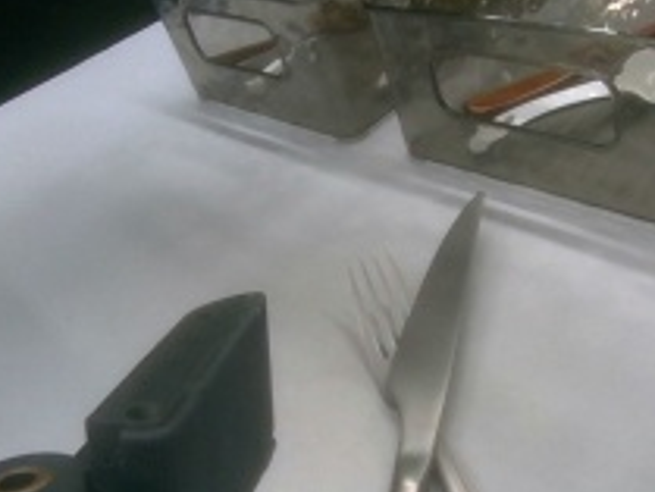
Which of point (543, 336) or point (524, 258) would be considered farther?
point (524, 258)

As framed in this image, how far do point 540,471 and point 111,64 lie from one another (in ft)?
1.518

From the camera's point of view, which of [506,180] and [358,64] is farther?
[358,64]

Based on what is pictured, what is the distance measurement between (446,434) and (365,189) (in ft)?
0.479

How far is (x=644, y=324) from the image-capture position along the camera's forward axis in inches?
8.55

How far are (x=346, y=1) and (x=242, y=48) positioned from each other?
7.7 centimetres

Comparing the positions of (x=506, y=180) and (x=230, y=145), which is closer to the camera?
(x=506, y=180)

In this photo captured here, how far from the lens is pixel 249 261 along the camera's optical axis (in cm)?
31.0

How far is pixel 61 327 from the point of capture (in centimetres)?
31.3

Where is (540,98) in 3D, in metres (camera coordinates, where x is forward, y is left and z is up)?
(0.265, -0.085, 0.058)

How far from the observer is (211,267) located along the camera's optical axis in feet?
1.030

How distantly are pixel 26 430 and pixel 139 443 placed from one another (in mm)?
229

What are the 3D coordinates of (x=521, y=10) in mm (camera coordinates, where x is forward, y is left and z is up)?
(396, -114, 137)

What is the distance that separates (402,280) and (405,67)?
3.67 inches

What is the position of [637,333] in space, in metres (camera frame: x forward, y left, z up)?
(0.215, -0.104, -0.029)

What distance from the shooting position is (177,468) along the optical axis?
69mm

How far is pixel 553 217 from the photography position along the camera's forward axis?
0.887 ft

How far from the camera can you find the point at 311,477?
0.697 feet

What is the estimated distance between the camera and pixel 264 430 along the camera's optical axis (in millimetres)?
98

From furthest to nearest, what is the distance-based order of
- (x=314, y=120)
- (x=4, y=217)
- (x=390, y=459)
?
1. (x=4, y=217)
2. (x=314, y=120)
3. (x=390, y=459)

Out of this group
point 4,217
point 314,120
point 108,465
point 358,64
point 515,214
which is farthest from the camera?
point 4,217

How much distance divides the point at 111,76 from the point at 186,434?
0.495 meters

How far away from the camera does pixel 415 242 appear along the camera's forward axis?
0.937ft
